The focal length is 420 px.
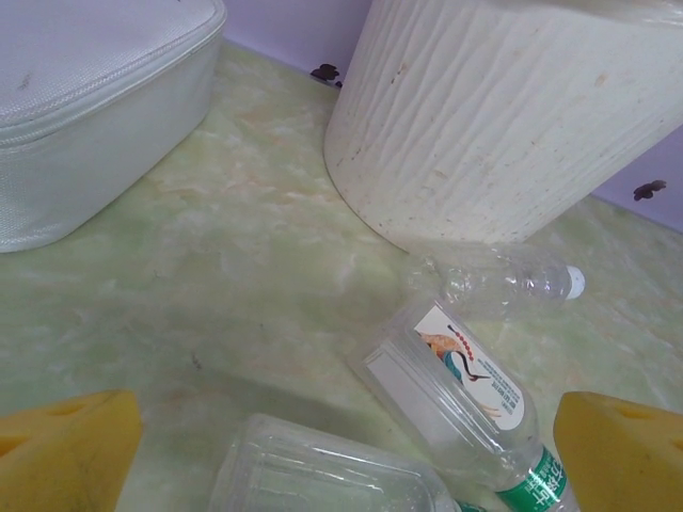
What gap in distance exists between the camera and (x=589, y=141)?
24.9 cm

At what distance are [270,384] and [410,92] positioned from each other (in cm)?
20.3

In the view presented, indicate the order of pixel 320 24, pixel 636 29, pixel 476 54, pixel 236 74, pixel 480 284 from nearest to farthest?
pixel 636 29, pixel 476 54, pixel 480 284, pixel 236 74, pixel 320 24

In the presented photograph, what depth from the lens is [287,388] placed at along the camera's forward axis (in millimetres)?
250

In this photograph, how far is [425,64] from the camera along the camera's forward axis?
25.5 cm

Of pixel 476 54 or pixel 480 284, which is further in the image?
pixel 480 284

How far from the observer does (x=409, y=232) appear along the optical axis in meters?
0.339

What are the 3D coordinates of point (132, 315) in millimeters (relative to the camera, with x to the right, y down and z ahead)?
(-120, 34, 240)

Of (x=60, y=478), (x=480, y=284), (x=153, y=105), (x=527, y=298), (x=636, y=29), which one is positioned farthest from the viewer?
(x=527, y=298)

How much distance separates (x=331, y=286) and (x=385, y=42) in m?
0.171

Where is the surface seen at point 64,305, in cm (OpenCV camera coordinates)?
(-15.2, 2.7, 22.8)

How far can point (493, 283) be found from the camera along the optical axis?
0.951ft

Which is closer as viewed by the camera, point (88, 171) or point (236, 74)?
point (88, 171)

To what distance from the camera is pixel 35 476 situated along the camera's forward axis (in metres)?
0.064

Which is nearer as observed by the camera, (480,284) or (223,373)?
(223,373)

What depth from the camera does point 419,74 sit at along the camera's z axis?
0.261 m

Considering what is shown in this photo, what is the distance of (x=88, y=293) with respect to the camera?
0.776 ft

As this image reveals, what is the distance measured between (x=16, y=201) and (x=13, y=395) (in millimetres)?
94

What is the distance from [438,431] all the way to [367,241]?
0.533 ft

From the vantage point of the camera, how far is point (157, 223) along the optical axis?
0.281m

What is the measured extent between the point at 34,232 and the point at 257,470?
7.00 inches

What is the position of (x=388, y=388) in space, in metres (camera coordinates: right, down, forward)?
(0.028, 0.078, 0.245)

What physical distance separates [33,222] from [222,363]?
5.01 inches
